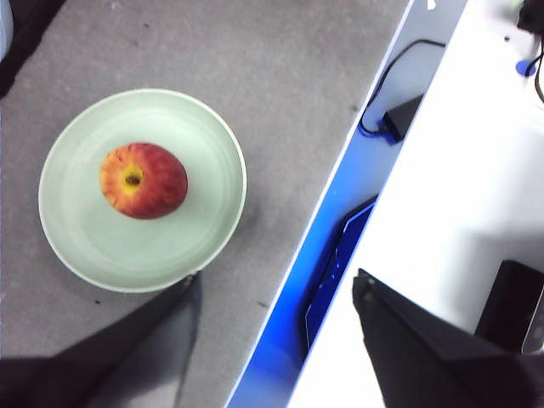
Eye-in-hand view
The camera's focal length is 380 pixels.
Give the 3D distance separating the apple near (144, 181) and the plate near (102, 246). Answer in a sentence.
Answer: distance from the apple near (144, 181) to the plate near (102, 246) is roughly 3.8 inches
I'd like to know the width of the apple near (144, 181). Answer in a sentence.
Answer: The width of the apple near (144, 181) is 3.0 inches.
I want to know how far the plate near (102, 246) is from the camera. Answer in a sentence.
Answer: From the viewpoint of this photo, the plate near (102, 246) is 14.9 inches away.
